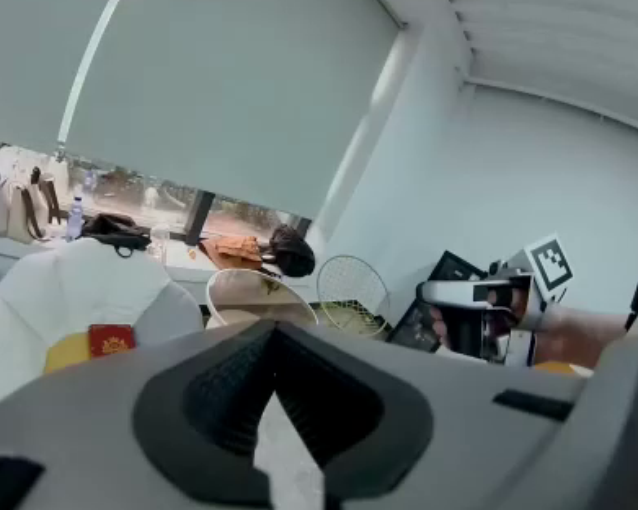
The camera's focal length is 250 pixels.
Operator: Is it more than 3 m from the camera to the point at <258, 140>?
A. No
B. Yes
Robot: A. No
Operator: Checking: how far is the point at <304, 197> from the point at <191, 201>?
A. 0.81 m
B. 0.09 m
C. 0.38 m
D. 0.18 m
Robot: A. 0.81 m
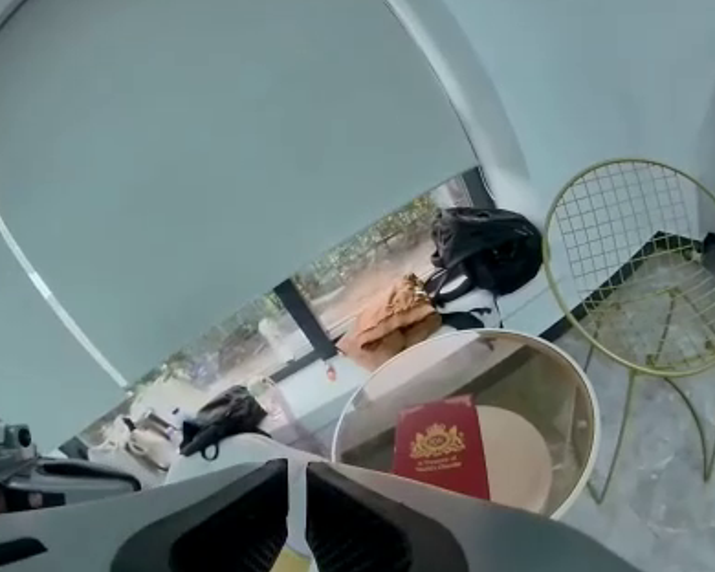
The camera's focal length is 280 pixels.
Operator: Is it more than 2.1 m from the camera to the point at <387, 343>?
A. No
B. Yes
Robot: A. No
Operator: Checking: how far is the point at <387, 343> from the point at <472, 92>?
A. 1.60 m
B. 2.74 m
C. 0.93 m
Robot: C. 0.93 m
